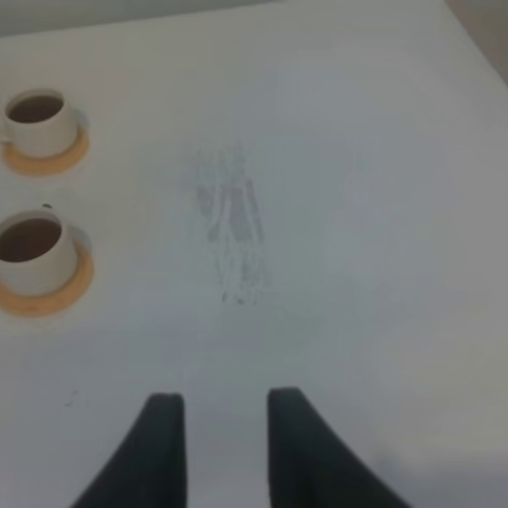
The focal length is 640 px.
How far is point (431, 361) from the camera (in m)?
0.375
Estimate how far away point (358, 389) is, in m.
0.367
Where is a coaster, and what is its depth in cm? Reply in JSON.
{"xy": [14, 304], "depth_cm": 42.4}
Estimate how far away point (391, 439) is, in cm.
34.6
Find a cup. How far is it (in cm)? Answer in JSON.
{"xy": [29, 251], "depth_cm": 42.3}
